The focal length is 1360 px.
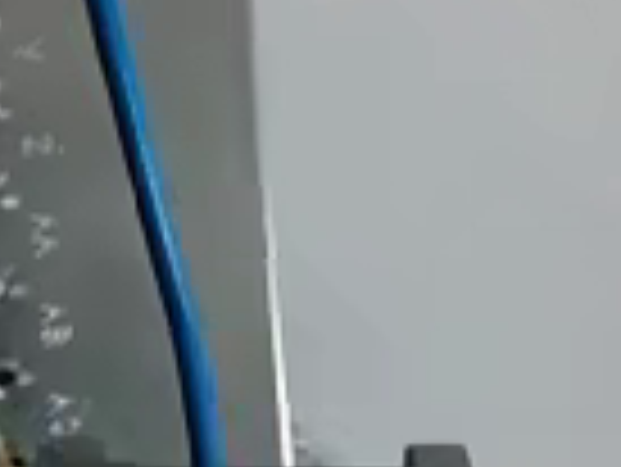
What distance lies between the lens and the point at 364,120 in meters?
0.321

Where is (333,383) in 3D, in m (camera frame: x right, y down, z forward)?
(0.005, 0.036, 0.327)

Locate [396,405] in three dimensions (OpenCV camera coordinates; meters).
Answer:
(0.021, 0.042, 0.332)

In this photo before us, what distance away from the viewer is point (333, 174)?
320 mm

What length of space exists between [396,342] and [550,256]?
4.4 cm

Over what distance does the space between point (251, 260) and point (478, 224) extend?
0.060m

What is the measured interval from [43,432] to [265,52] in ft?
0.324

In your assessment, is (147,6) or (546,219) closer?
(147,6)

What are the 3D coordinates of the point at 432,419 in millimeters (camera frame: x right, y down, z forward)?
(30, 46, 334)

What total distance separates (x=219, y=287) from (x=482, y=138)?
0.074m

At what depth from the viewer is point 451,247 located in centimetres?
33.0

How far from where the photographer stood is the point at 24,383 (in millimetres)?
295

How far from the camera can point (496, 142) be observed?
33.0 cm

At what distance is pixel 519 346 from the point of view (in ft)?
1.108

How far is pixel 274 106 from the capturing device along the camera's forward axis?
0.313 meters

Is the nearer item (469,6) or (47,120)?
(47,120)

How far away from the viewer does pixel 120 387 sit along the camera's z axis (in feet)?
0.985

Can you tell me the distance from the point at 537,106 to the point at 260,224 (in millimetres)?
75

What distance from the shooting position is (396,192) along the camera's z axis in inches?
12.79

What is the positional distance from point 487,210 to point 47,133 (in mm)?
107
